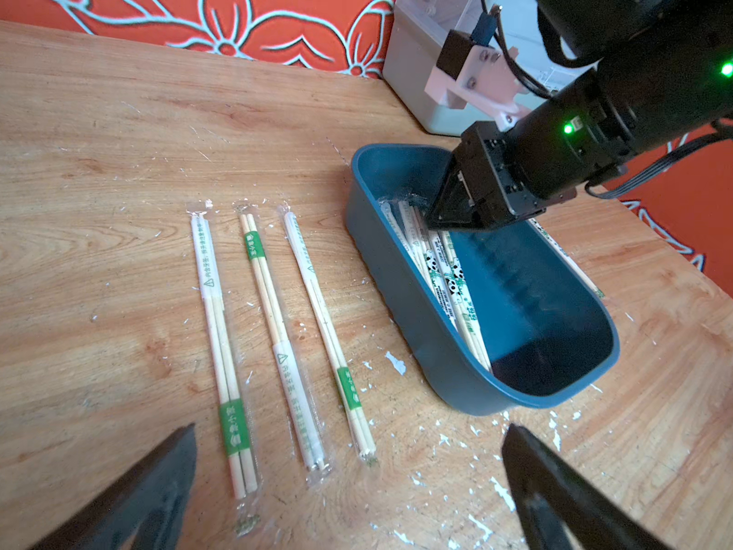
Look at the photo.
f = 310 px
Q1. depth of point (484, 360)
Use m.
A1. It's 0.260 metres away.

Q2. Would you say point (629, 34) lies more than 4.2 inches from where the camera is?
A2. Yes.

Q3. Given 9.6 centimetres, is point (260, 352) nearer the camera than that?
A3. No.

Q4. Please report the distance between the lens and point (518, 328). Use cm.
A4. I'd estimate 31.3 centimetres.

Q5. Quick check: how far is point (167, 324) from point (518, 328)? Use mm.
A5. Estimated: 305 millimetres.

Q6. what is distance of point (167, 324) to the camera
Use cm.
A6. About 19.9 centimetres.

